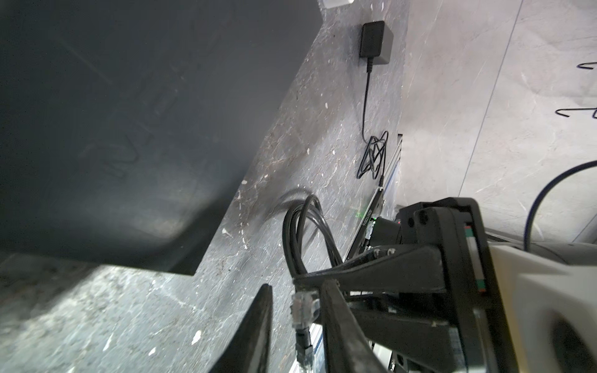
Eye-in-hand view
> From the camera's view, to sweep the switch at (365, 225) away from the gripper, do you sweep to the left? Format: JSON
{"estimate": "no"}
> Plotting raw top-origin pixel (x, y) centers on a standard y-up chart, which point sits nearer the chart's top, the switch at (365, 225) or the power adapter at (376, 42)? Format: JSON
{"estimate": "the switch"}
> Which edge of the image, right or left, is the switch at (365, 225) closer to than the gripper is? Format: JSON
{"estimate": "right"}
